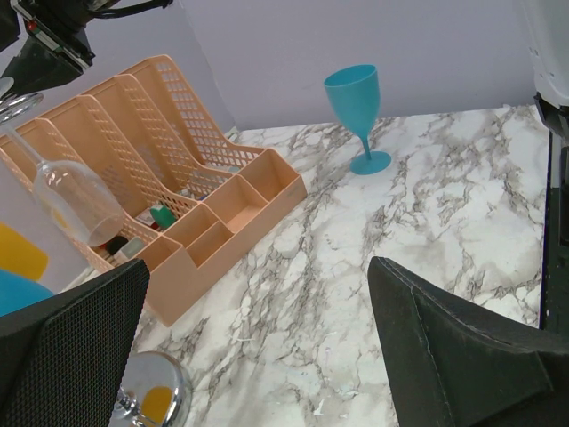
From where this photo was taken, how far away is the spot at (88,113)?
A. 27.0 inches
B. 56.4 inches
A. 27.0 inches
Please tell me the depth of the spot at (236,333) as seen from the camera.
A. 10.3 inches
B. 19.2 inches
C. 5.5 inches
D. 35.9 inches
B. 19.2 inches
Assess if the spot at (550,94) is at a larger distance from the camera than the spot at (35,90).
A. Yes
B. No
A. Yes
Given the spot at (373,381) and the spot at (460,406), return the one farther from the camera.
A. the spot at (460,406)
B. the spot at (373,381)
B. the spot at (373,381)
How far back from the lens is the spot at (34,167)?
A. 25.1 inches
B. 48.7 inches
A. 25.1 inches
What's the length of the vector from the spot at (373,381) to the spot at (88,113)?
A. 39.6 inches
B. 16.1 inches
C. 25.2 inches
D. 10.2 inches
C. 25.2 inches
